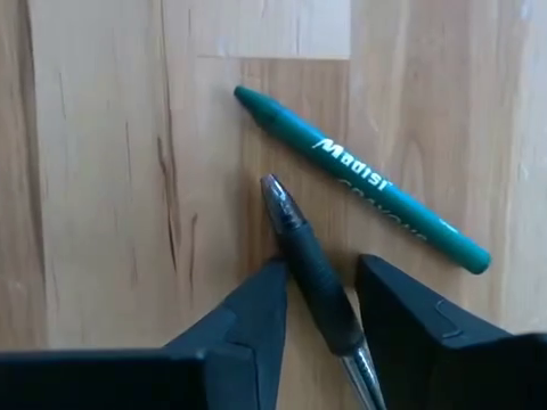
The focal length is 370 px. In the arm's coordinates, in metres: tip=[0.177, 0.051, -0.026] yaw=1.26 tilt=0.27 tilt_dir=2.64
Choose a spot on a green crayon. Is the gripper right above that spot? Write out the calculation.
Green crayon: at (359, 179)
Spot straight below the gripper: (319, 270)
Offset right in the image ≈ 0.007 m
Offset up in the image ≈ 0.027 m
Image right, in the arm's axes = (cos(yaw), sin(yaw)) = (cos(1.26), sin(1.26)) = (0.306, 0.952)
Image up, in the arm's axes = (-sin(yaw), cos(yaw)) = (-0.952, 0.306)
Move = offset right · image right + offset up · image up = 0.007 · (0.306, 0.952) + 0.027 · (-0.952, 0.306) = (-0.024, 0.015) m
Goal = tip + move = (0.177, 0.051) + (-0.024, 0.015) = (0.153, 0.066) m
Length of the move = √((-0.024)² + 0.015²) = 0.028 m
Lined up (within 0.02 m)? 0.028 ≥ 0.02, so no
